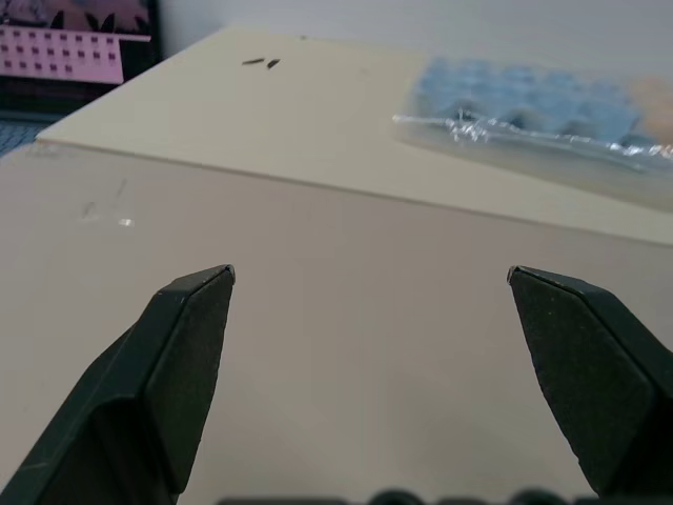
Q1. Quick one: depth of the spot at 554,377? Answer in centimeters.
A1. 8.3 centimeters.

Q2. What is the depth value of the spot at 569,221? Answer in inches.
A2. 10.9 inches.

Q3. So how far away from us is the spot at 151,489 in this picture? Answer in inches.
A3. 2.5 inches.

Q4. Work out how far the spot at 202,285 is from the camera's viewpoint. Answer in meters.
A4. 0.081 meters.

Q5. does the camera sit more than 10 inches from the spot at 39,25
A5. Yes.

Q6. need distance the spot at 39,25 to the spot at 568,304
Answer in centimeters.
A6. 82.0 centimeters.

